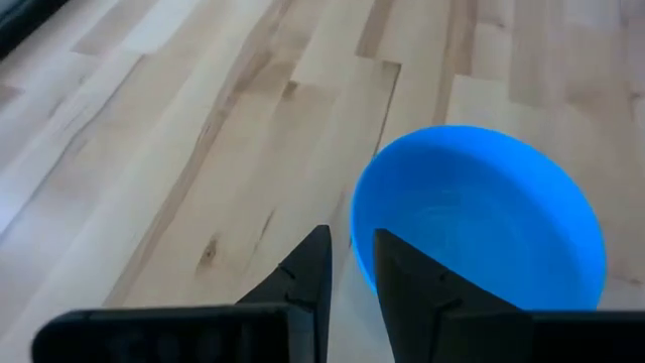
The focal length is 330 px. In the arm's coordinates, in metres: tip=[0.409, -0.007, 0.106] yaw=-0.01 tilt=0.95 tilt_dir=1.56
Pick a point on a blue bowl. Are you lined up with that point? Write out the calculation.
Blue bowl: pixel (460, 188)
Spot straight below the gripper: (344, 308)
Error right in the picture ≈ 0.070 m
Error up in the picture ≈ 0.062 m
Picture right, in the arm's axes = (cos(yaw), sin(yaw)) = (cos(-0.01), sin(-0.01)) = (1.000, -0.010)
Picture up, in the arm's axes = (-sin(yaw), cos(yaw)) = (0.010, 1.000)
Move = error right × picture right + error up × picture up = 0.070 × (1.000, -0.010) + 0.062 × (0.010, 1.000) = (0.071, 0.061) m
Target = tip + move = (0.409, -0.007) + (0.071, 0.061) = (0.480, 0.054) m
Distance to move = √(0.071² + 0.061²) = 0.094 m
Lined up (within 0.02 m)? 0.094 ≥ 0.02, so no
